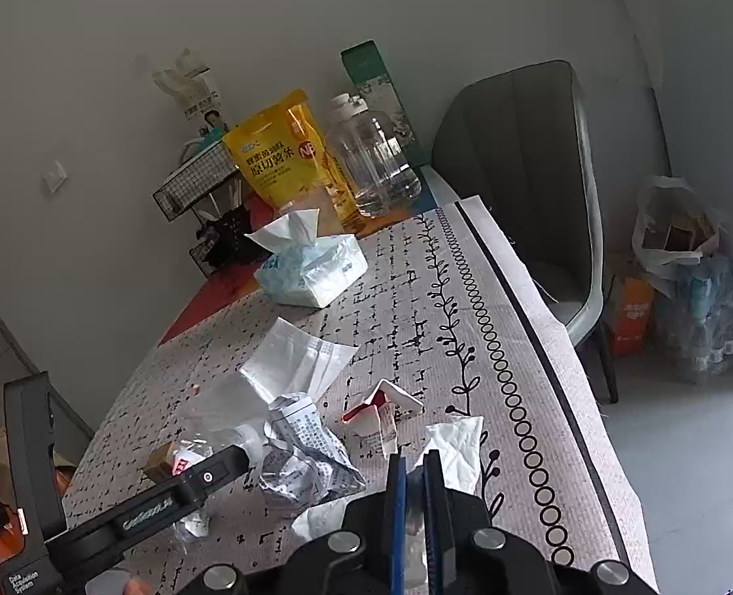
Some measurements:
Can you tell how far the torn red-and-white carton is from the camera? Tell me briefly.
Close to 25.2 cm.
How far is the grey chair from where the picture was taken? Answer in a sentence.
Its depth is about 79.7 cm.
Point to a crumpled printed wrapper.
[304, 454]
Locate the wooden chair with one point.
This image doesn't seem to have a wooden chair in it.
